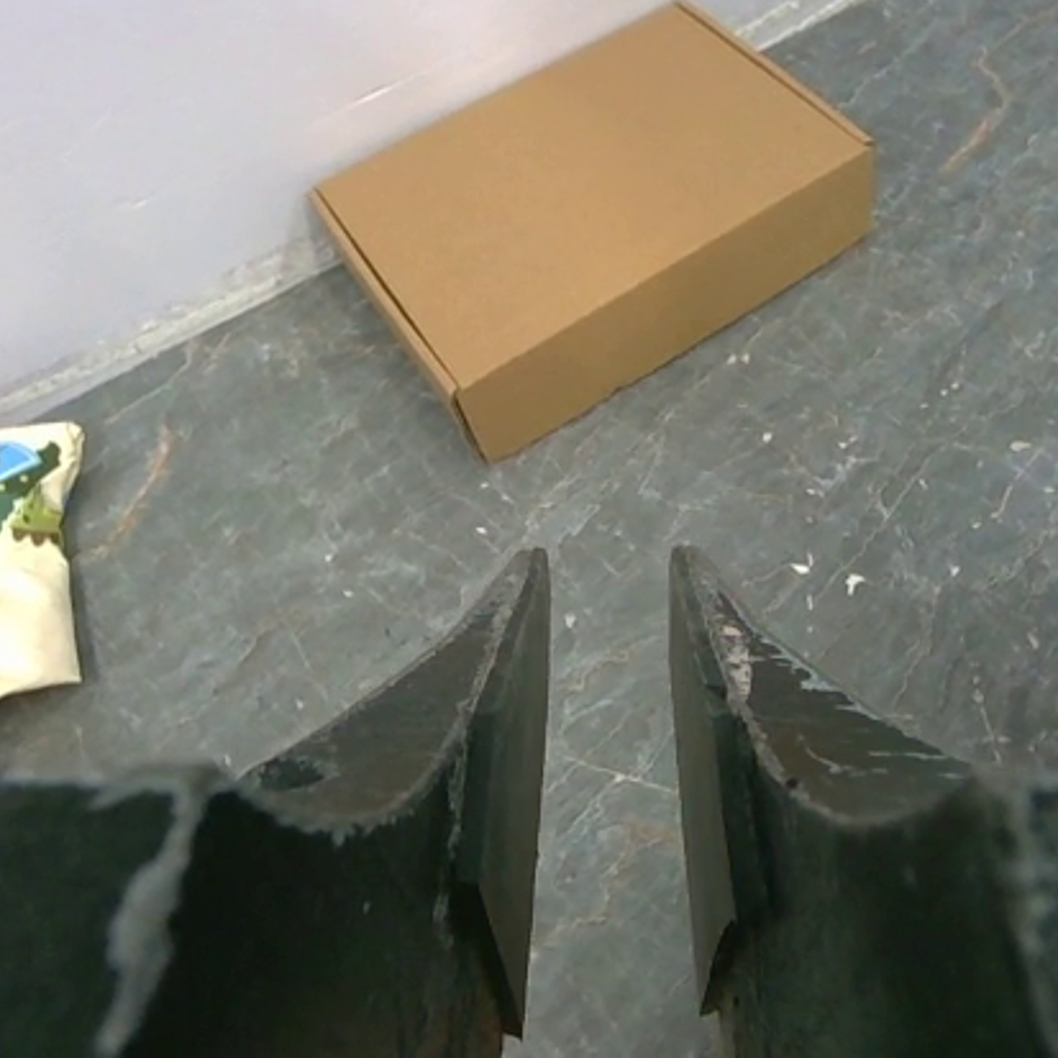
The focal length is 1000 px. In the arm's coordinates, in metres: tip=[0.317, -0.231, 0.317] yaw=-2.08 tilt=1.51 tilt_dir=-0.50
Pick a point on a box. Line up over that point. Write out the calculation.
Box: pixel (554, 239)
Spot straight below the gripper: (713, 938)
Gap right in the picture ≈ -0.056 m
Gap up in the picture ≈ 0.320 m
Picture right, in the arm's axes = (cos(yaw), sin(yaw)) = (cos(-2.08), sin(-2.08)) = (-0.487, -0.873)
Picture up, in the arm's axes = (-sin(yaw), cos(yaw)) = (0.873, -0.487)
Move = gap right · picture right + gap up · picture up = -0.056 · (-0.487, -0.873) + 0.320 · (0.873, -0.487) = (0.307, -0.107) m
Goal = tip + move = (0.317, -0.231) + (0.307, -0.107) = (0.624, -0.338) m
Distance to move = √(0.307² + (-0.107)²) = 0.325 m
Lined up before moving (within 0.02 m)? 0.325 ≥ 0.02, so no
